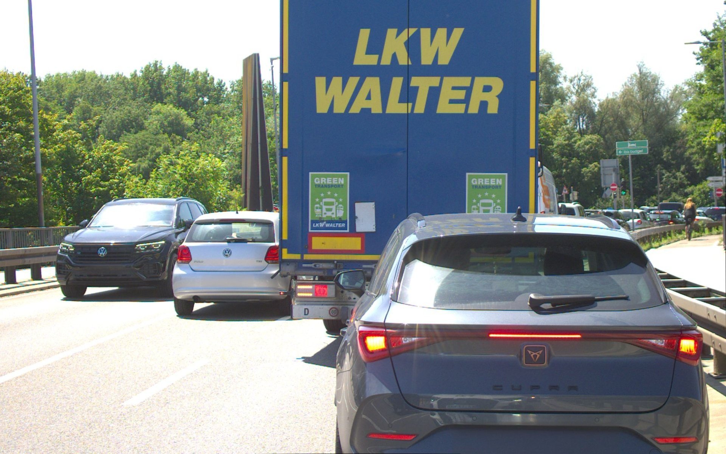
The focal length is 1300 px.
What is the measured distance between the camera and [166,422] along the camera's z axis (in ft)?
29.6

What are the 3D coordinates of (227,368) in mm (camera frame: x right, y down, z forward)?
(-1260, 1367, 12227)

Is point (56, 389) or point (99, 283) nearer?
point (56, 389)

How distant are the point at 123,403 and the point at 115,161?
129 ft

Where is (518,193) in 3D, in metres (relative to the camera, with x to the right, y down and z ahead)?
(1.53, -0.28, 12.56)

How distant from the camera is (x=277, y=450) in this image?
26.4ft

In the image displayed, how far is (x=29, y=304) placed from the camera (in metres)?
20.2

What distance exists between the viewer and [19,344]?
46.8ft

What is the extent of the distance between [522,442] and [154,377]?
678cm

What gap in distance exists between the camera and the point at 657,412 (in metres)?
5.28

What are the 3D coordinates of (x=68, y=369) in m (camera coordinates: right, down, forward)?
(-2.74, 1.36, 12.14)

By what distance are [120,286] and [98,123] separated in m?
28.7

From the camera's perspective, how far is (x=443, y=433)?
5301mm

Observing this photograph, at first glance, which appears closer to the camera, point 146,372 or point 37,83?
point 146,372

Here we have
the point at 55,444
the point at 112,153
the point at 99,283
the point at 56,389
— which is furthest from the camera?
the point at 112,153

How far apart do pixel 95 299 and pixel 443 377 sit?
1698cm

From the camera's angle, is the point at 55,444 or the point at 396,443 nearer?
the point at 396,443

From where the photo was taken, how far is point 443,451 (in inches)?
209

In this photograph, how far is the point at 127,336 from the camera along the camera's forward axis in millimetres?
15124

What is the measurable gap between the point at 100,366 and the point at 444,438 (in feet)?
24.7

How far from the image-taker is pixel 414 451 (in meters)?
5.32

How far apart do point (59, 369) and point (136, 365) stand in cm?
74

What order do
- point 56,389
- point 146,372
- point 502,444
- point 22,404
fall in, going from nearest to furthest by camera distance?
point 502,444
point 22,404
point 56,389
point 146,372
